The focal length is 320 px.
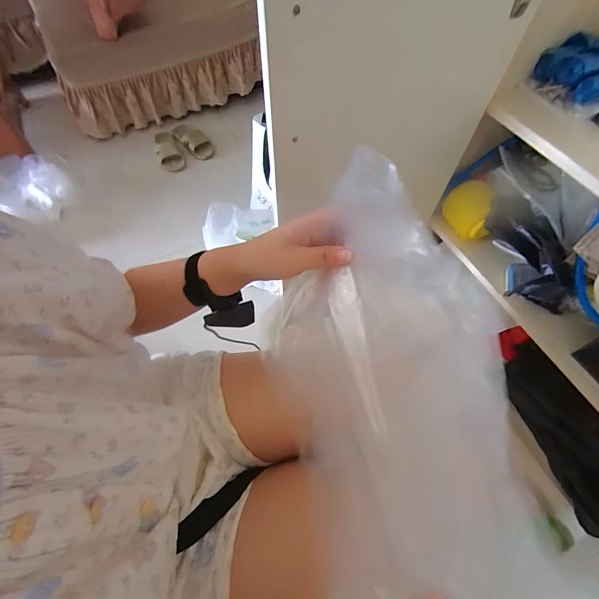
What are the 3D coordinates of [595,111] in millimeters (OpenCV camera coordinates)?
(435, -277, 472)

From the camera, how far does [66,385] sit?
254 mm

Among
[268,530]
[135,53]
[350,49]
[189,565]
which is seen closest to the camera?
[189,565]

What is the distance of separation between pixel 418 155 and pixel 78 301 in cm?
60.3

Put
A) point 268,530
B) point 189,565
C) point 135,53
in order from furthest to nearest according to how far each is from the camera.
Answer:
point 135,53 → point 268,530 → point 189,565

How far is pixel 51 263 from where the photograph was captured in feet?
0.833

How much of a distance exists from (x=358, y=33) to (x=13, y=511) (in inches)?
24.40

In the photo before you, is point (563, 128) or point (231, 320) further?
point (563, 128)

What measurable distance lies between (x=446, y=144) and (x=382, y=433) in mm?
505

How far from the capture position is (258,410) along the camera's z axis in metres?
0.452

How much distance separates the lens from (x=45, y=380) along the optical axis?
23.6cm

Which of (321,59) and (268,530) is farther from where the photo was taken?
(321,59)

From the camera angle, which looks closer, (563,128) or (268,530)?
(268,530)

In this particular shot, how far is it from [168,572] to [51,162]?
1.519 meters

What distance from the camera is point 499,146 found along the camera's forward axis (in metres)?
0.592

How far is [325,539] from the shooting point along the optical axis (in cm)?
36.3

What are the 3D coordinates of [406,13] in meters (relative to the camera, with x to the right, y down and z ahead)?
(0.140, -0.373, 0.418)

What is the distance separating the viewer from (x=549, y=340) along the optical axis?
0.621 m

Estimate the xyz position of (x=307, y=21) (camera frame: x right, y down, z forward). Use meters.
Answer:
(0.010, -0.354, 0.409)

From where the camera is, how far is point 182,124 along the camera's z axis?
5.213 ft

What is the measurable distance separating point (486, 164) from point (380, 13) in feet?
1.116

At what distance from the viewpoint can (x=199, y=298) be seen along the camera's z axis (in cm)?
40.0

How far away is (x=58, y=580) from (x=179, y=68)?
1873mm
